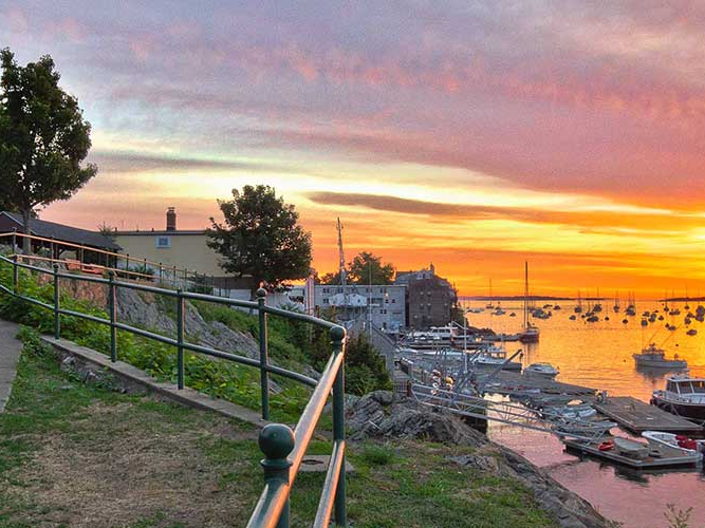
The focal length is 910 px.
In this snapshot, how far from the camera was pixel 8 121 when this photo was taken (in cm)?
2650

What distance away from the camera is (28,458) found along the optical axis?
539 centimetres

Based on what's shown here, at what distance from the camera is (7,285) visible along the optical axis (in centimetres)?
1412

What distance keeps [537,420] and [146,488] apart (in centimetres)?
3460

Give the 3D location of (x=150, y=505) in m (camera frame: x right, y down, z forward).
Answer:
(-0.99, 1.17, 4.39)

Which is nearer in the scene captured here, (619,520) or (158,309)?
(619,520)

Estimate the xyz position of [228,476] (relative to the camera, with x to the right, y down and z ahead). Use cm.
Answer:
(-68, 115, 492)

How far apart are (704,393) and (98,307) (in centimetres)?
3620

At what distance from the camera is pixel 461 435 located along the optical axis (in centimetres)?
689

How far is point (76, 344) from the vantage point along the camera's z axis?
10.2 metres

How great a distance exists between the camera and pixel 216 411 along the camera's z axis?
268 inches

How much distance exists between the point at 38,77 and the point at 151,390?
70.6 ft

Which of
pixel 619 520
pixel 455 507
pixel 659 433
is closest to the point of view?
pixel 455 507

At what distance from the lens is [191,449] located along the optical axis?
5.64 metres

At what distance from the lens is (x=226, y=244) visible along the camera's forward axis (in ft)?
175

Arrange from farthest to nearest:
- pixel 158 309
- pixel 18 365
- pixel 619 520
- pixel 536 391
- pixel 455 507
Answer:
pixel 536 391, pixel 158 309, pixel 619 520, pixel 18 365, pixel 455 507

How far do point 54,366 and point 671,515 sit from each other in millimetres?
20130

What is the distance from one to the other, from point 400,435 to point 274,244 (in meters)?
46.2

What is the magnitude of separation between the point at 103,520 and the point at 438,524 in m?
1.62

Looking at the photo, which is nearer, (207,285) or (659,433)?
(659,433)

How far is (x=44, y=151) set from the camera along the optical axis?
87.7 feet

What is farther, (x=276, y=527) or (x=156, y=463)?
(x=156, y=463)

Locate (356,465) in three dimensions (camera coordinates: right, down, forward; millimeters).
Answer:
(16, 1213, 5509)
